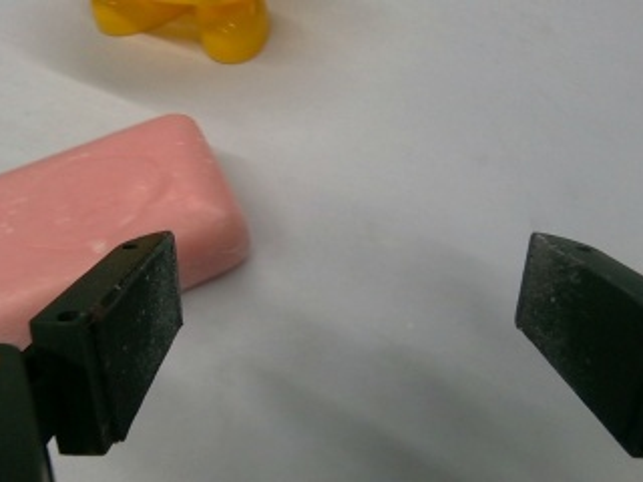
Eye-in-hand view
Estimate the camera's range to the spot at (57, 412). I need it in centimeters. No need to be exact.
roughly 6 centimeters
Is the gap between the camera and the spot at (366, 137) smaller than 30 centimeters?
yes
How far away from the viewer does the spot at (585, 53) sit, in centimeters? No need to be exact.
roughly 19 centimeters
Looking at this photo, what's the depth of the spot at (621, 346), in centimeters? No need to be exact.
roughly 7 centimeters
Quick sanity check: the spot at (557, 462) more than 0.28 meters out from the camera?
no
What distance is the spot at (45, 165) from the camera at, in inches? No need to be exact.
roughly 5 inches
